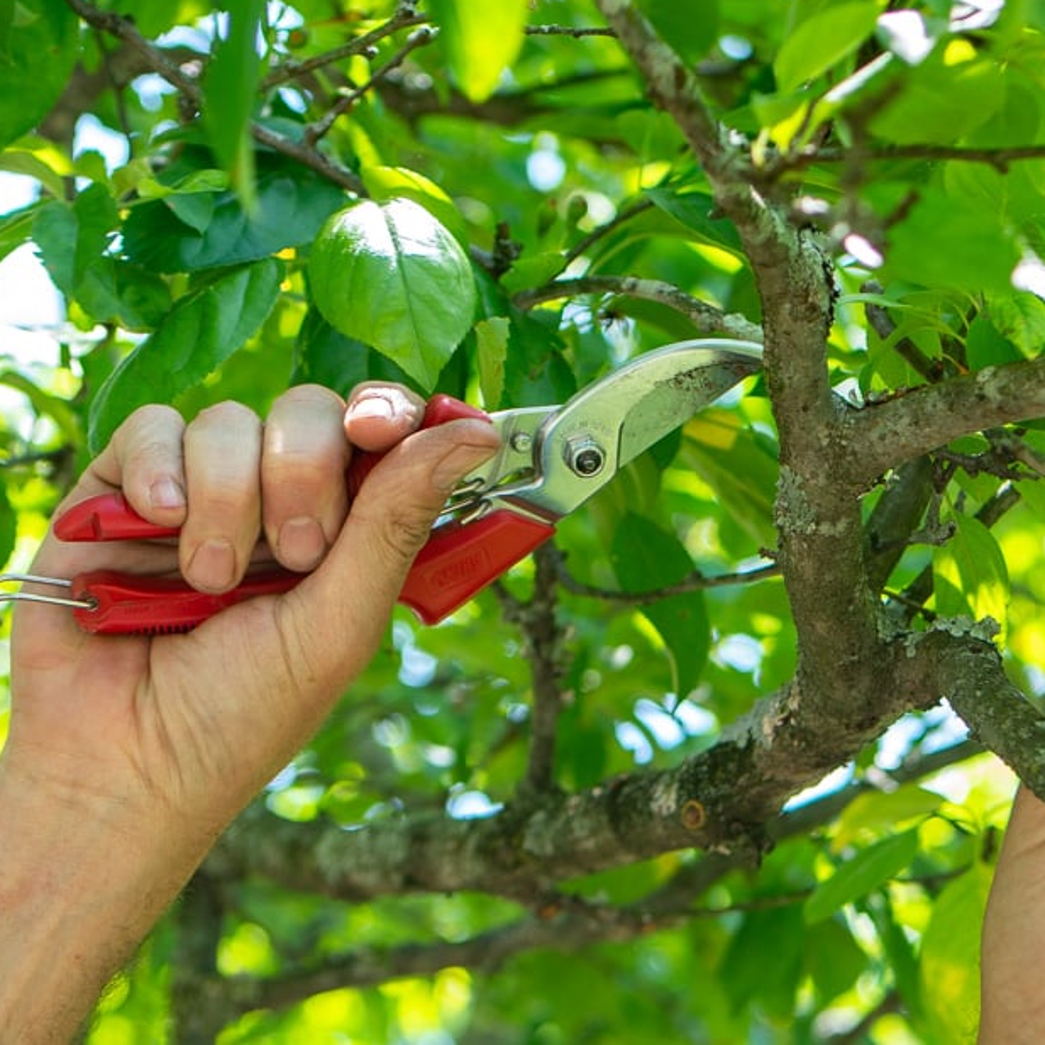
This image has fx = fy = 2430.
Looking at the pruning shears seen at (466, 524) and the thick branch seen at (597, 813), what sits nearer the lens is the pruning shears.
The distance between the lens and the spot at (116, 685) is sixty-five centimetres.
Looking through the camera, the spot at (351, 629) is about sixty-two centimetres away.
The distance from the camera to the spot at (149, 461) comes out to fifty-nine centimetres.
The z-distance from the camera to the spot at (273, 732) is sixty-four centimetres.
